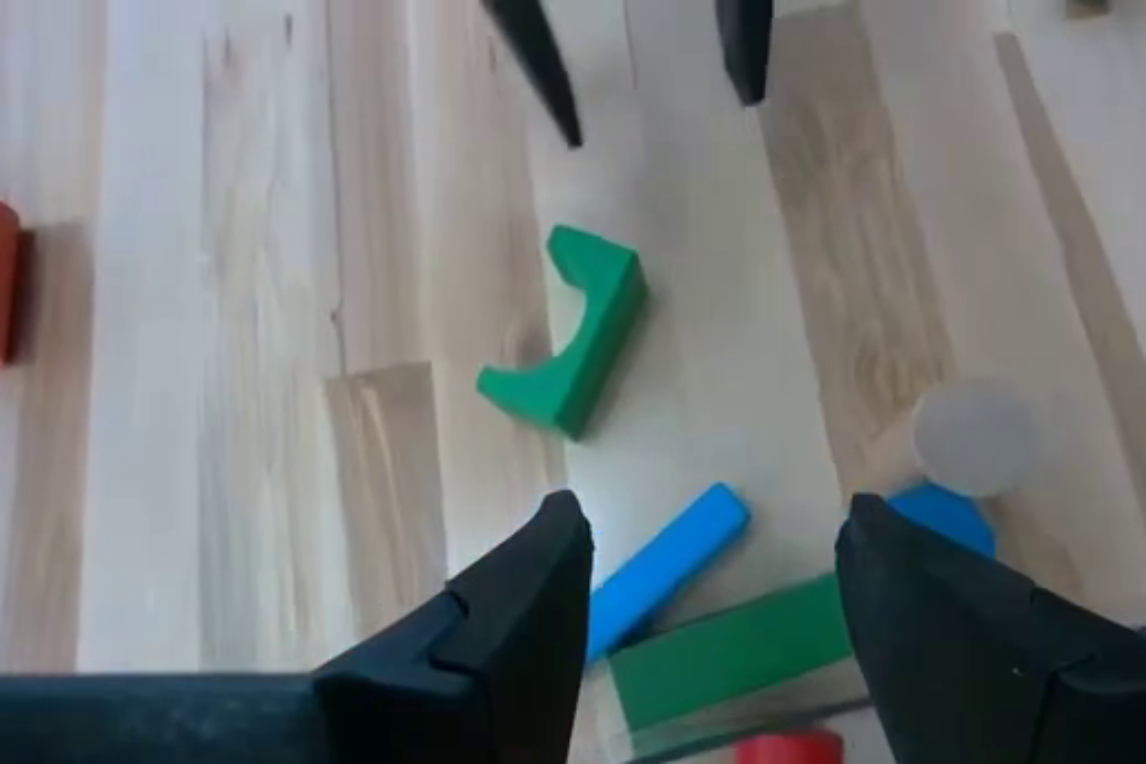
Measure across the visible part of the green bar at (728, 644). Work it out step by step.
Real size ~ 2.3 cm
Edge pixels: (718, 613), (746, 693)
Size in the image = sqrt((746 - 718)**2 + (693 - 613)**2) = 85 px
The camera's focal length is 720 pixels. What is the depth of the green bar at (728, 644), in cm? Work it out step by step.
Distance from the camera = focal length * real size / size in the image = 720 * 2.3 / 85 = 19.5 cm
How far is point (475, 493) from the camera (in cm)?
24.2
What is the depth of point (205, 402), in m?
0.259
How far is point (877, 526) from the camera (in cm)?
9.4
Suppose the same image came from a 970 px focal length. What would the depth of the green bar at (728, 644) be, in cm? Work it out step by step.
Distance from the camera = focal length * real size / size in the image = 970 * 2.3 / 85 = 26.2 cm
